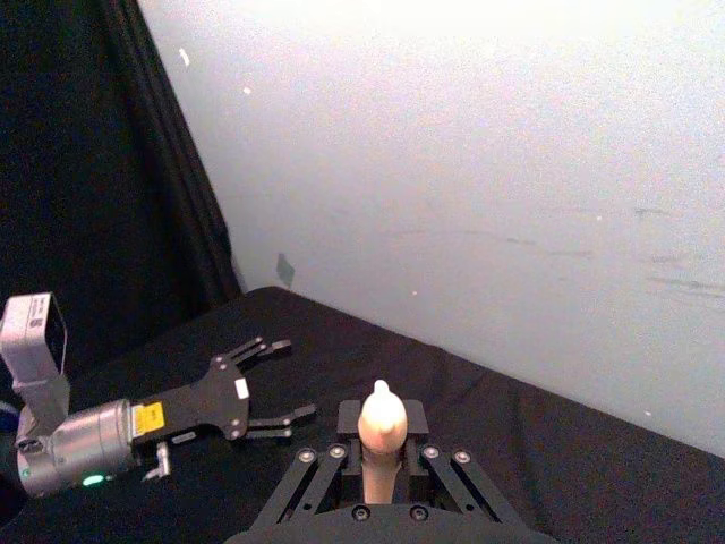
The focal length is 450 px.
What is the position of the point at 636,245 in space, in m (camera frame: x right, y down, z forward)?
(0.233, -0.023, 0.374)

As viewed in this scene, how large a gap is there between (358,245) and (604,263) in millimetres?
344

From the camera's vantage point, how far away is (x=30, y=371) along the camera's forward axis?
0.264m

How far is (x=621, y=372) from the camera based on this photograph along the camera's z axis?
433mm

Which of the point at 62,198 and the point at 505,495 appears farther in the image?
the point at 62,198

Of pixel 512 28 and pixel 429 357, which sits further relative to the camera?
pixel 429 357

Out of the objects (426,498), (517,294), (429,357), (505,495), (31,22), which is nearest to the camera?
(426,498)

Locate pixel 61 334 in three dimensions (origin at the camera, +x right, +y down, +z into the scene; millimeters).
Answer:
(-197, 41, 292)

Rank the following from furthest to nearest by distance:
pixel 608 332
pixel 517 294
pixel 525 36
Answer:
pixel 517 294, pixel 608 332, pixel 525 36

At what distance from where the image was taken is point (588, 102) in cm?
35.4

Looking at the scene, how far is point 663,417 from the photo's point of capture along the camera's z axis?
42.0 centimetres

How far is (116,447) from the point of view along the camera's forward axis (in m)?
0.346

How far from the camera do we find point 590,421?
446 mm

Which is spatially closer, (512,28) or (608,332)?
(512,28)

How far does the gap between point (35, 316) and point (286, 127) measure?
0.480 metres

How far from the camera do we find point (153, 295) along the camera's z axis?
96.7 centimetres

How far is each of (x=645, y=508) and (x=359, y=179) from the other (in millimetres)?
459

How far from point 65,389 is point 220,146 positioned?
61.8cm

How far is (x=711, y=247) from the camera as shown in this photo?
0.334 m

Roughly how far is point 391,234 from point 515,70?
0.262 m

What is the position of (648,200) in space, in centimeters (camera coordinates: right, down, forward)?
(23.0, -5.8, 35.3)

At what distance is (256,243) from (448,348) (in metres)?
0.473

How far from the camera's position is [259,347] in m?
0.427
